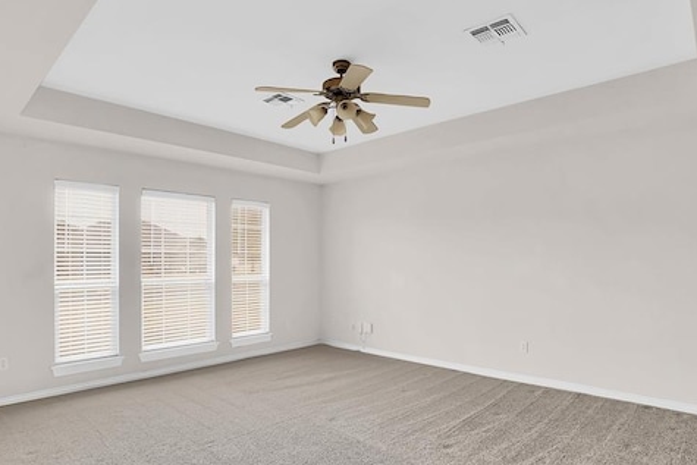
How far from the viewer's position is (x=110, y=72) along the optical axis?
12.3 feet

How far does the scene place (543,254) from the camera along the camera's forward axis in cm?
487

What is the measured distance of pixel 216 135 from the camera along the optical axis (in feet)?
17.2

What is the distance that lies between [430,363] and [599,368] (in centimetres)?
196

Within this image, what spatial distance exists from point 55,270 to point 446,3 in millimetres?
4288

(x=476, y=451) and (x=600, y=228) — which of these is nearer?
(x=476, y=451)

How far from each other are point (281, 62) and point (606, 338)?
12.7 ft

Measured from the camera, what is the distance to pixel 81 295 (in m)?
4.81

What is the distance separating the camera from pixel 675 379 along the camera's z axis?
13.1 ft

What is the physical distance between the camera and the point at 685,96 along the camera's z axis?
356 centimetres

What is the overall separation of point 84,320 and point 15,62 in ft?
9.30

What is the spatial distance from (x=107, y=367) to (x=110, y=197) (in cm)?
181

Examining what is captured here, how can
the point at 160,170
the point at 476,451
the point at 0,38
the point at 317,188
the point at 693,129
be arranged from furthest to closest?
1. the point at 317,188
2. the point at 160,170
3. the point at 693,129
4. the point at 476,451
5. the point at 0,38

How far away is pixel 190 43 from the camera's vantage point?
3.22 metres

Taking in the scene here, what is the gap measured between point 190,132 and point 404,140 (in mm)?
2374

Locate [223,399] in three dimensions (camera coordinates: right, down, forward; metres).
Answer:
(-1.17, 1.58, 4.34)

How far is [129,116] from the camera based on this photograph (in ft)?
15.0

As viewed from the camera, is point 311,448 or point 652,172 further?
point 652,172

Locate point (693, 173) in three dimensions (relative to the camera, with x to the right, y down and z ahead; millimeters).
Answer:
(2986, -505, 3980)

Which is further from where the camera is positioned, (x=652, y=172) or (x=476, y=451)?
(x=652, y=172)

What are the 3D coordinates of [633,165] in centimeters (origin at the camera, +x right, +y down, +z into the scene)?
(266, -63, 432)

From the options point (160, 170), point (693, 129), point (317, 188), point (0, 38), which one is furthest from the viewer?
point (317, 188)

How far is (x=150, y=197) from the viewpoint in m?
5.38
